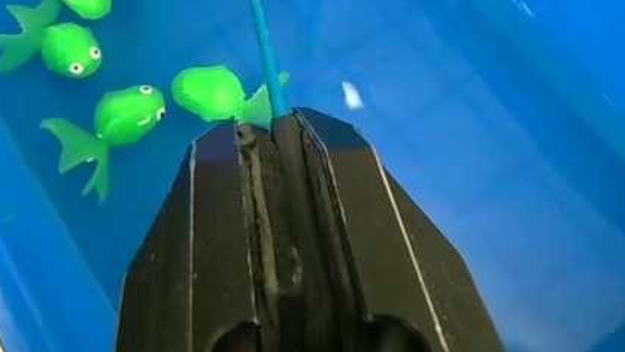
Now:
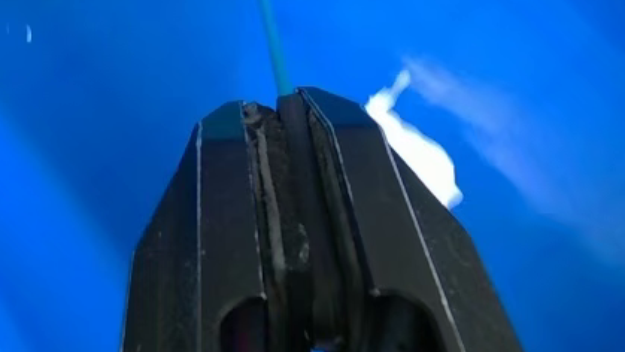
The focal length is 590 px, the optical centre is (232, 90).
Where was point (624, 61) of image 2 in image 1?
[570, 148]
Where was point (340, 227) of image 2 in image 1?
on the gripper
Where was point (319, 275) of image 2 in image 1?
on the gripper
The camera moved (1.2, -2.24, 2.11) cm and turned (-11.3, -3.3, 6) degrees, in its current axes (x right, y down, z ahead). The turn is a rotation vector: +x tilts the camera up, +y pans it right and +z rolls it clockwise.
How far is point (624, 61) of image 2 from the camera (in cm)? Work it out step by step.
Same point in image 1: (570, 148)
Lens distortion: small
Corrected for the turn = (570, 148) rotated by (11.3, 3.3, -6) degrees = (617, -8)
Shift in y = -8 - 61 = -69 px
Pixels from centre = -8 - 90 = -98 px
Depth = (focal length × move down - pixels from centre × move ahead) / shift = (590 × (-2.24) - (-98) × 2.11) / (-69) = (-1321.6 - (-206.78)) / (-69) = -1114.82 / (-69) = 16.2 cm
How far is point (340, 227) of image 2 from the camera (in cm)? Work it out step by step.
Same point in image 1: it moves with the camera, so can't triangulate
Depth ≈ 6.3 cm
